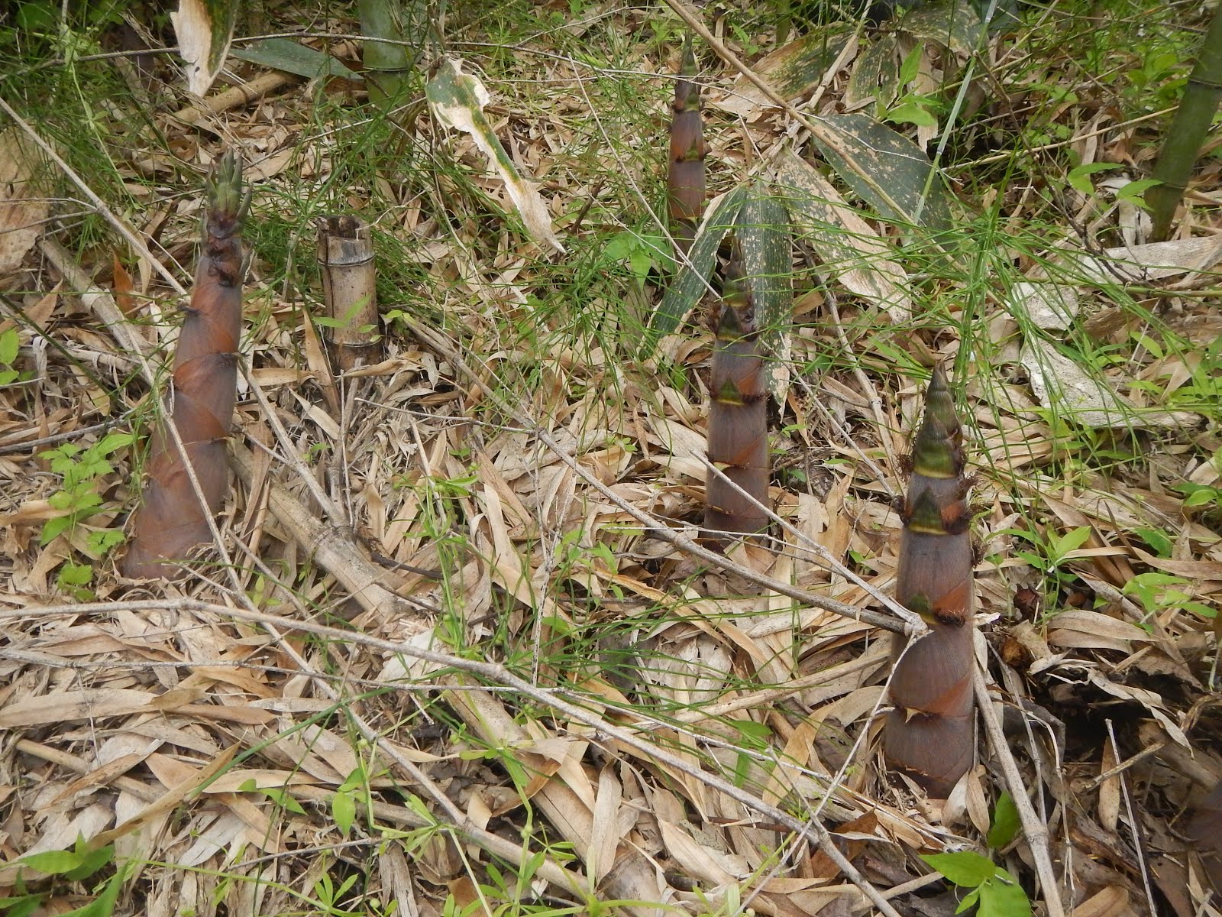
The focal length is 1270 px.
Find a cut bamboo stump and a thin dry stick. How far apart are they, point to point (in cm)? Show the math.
Cut bamboo stump: at (348, 291), depth: about 93.3 cm
Thin dry stick: at (659, 525), depth: about 80.8 cm
Offset across the image: about 27.7 cm
Depth offset = 93.3 - 80.8 = 12.5 cm
Distance = sqrt(offset across the image^2 + depth offset^2) = sqrt(27.7^2 + 12.5^2) = 30.4 cm
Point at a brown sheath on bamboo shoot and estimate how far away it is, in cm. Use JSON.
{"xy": [939, 603], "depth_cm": 72.1}
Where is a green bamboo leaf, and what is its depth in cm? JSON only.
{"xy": [769, 280], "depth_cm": 97.3}
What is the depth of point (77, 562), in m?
0.87
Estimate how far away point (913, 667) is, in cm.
73.8
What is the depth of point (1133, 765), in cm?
77.5
